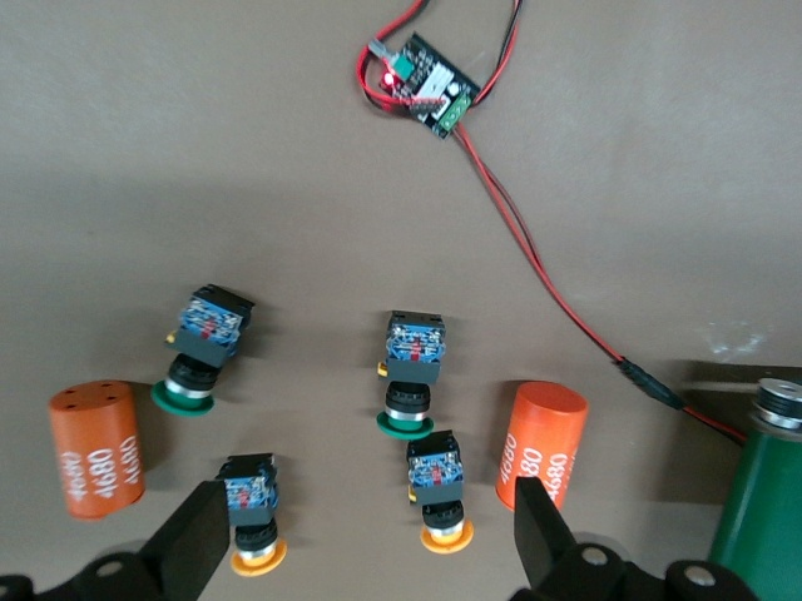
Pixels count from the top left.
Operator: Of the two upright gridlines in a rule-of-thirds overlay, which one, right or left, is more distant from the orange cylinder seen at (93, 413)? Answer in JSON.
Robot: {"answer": "right"}
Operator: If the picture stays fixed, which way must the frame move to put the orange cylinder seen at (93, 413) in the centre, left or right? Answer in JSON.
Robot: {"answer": "left"}
